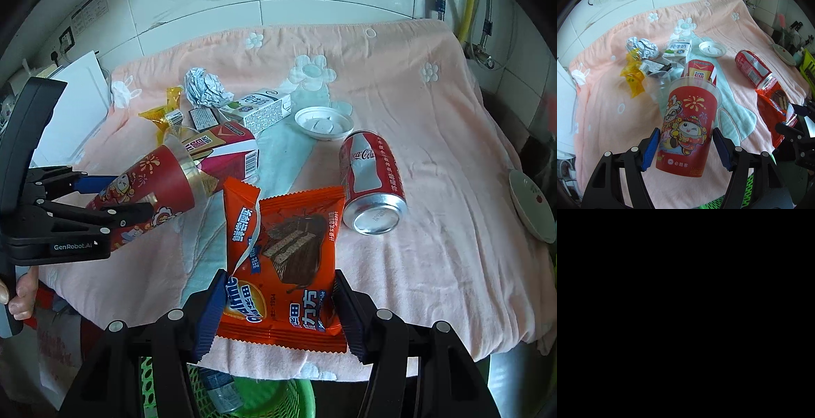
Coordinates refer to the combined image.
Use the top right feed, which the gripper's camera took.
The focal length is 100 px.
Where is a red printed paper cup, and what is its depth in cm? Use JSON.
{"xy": [689, 120], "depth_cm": 10.1}
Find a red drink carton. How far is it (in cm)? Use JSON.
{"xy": [700, 71], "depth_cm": 16.0}
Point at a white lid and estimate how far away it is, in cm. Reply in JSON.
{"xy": [712, 49], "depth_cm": 29.3}
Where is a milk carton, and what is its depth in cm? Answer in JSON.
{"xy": [678, 50], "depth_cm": 23.9}
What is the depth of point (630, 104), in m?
0.217
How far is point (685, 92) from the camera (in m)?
0.119
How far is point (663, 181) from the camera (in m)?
0.138
